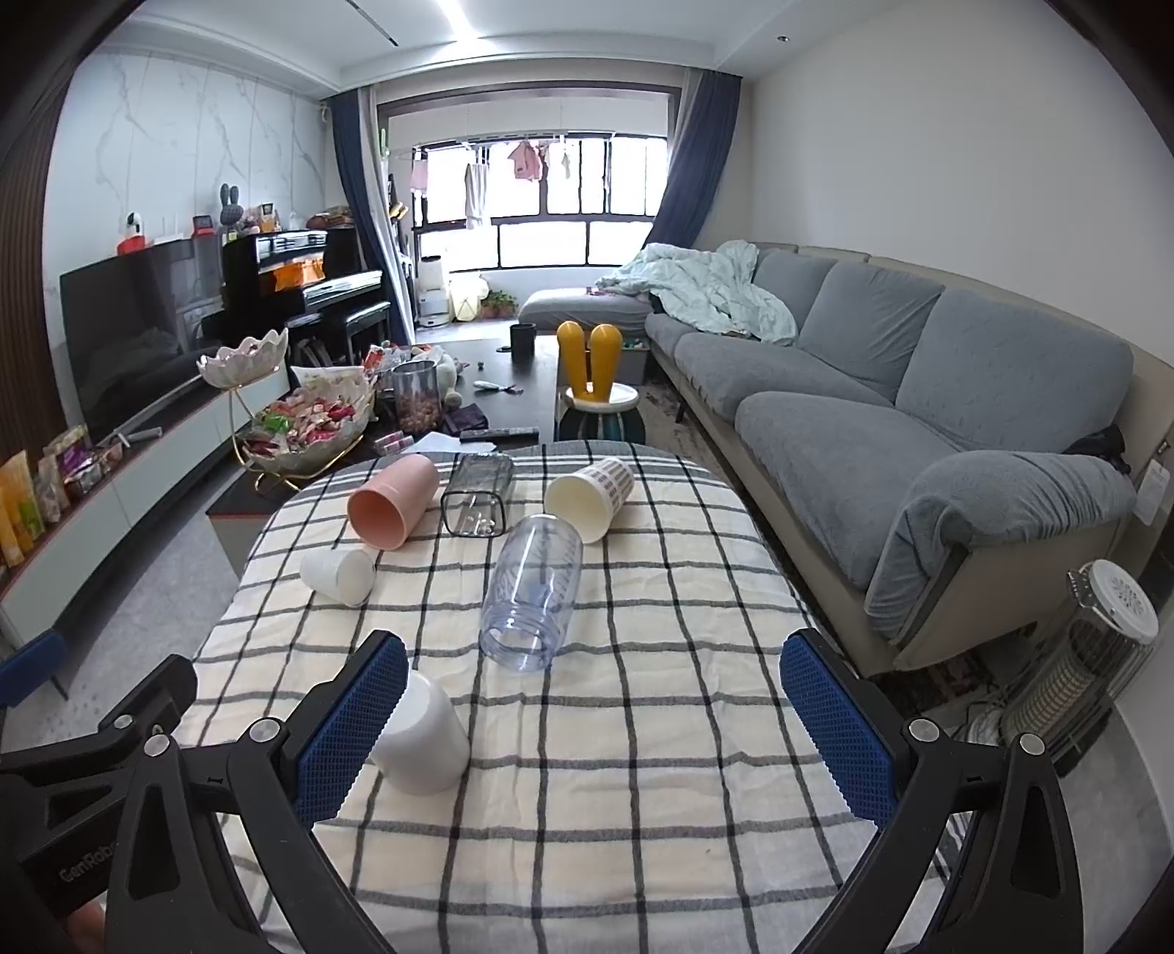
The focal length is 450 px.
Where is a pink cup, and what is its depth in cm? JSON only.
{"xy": [392, 499], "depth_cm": 41.2}
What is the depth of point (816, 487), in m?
0.804
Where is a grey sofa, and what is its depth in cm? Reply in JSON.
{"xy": [917, 411], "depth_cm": 109.5}
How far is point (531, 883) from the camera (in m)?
0.190
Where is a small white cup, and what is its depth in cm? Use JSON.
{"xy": [339, 575], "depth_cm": 34.6}
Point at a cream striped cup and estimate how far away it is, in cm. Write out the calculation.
Location: (590, 495)
Edge pixels: (569, 474), (618, 513)
Size in the image = sqrt((618 - 569)^2 + (513 - 474)^2) = 63 px
Real size: about 6.1 cm
Distance from the camera = focal length * real size / size in the image = 450 * 6.1 / 63 = 43.6 cm
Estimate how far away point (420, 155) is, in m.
3.079
